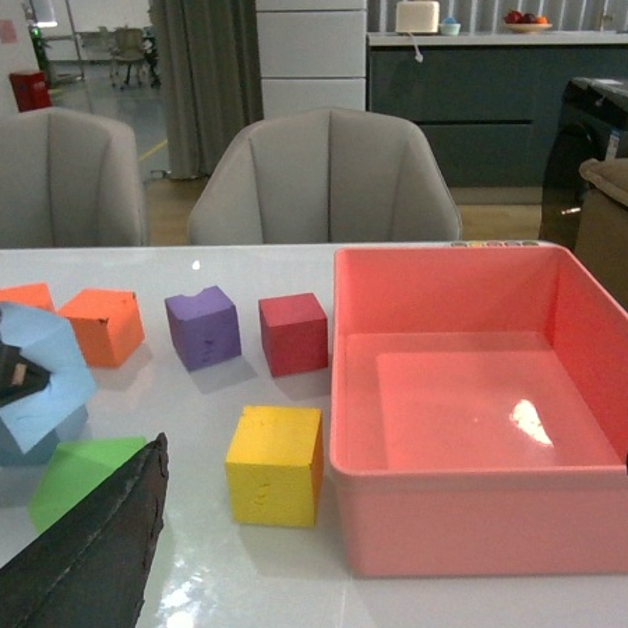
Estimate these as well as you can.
If you want to line up with the yellow cube, is it a left or a right move?

left

From the fingertips, how far forward (along the gripper axis) is the yellow cube? Report lengths in centimetres.

20.9

